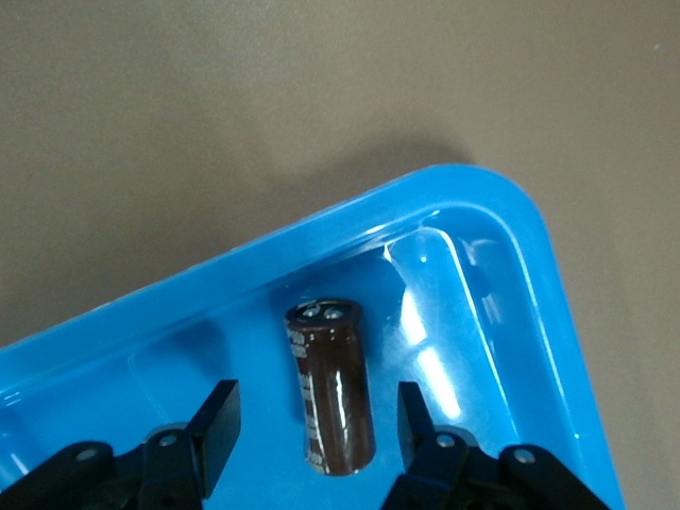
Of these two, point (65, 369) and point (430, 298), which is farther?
point (430, 298)

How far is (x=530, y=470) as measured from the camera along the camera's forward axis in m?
0.099

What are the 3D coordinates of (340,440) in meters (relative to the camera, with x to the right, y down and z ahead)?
(-0.001, 0.067, 0.152)

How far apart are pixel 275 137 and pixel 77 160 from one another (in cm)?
7.2

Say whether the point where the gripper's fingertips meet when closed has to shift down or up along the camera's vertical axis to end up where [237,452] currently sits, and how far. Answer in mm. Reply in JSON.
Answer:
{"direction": "down", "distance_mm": 22}

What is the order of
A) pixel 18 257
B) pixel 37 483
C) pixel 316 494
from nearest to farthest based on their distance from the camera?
pixel 37 483, pixel 18 257, pixel 316 494

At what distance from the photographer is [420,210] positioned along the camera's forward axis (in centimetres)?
13.2

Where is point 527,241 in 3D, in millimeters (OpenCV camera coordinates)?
(62, -6, 137)

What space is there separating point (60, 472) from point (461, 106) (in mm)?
169

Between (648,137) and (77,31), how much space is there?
219mm

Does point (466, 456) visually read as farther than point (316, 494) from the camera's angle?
No

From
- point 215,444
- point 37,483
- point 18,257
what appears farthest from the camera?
point 18,257

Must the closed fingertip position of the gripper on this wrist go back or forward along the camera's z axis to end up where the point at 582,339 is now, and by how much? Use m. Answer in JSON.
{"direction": "forward", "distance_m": 0.021}

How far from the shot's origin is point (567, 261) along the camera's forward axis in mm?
176

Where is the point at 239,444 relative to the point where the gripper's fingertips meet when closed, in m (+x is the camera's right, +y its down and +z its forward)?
(-0.035, 0.018, 0.013)

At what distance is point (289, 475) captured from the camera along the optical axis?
18.4 centimetres

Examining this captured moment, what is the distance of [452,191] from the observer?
0.430 ft

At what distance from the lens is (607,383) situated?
19.2 centimetres

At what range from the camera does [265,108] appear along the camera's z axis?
0.150m

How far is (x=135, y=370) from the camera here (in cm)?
16.5

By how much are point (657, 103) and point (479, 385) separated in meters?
0.137

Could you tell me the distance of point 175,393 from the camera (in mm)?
169

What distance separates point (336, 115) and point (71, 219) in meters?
0.106

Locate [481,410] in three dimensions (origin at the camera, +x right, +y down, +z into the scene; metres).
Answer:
(0.063, 0.069, 0.186)

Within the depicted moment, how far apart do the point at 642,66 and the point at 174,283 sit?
0.630 ft

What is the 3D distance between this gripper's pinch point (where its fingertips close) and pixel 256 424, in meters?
0.031
